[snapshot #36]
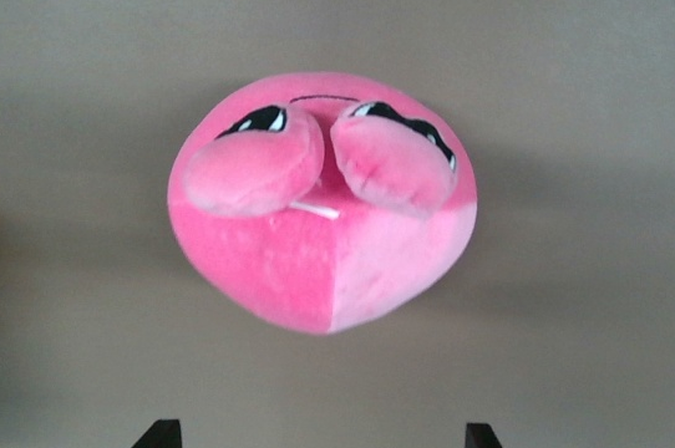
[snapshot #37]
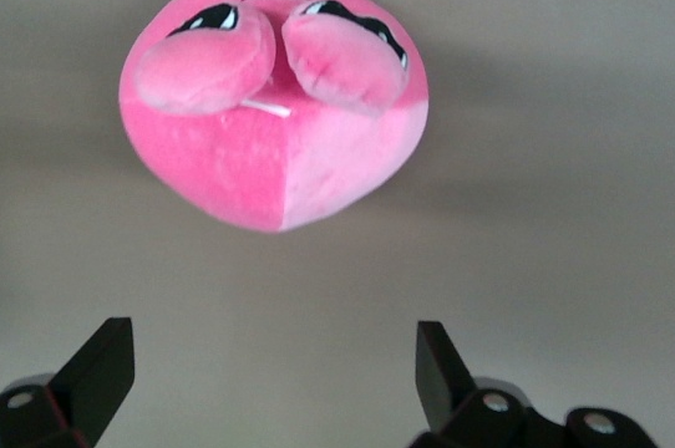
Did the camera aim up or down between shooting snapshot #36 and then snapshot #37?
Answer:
down
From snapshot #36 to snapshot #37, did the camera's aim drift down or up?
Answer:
down
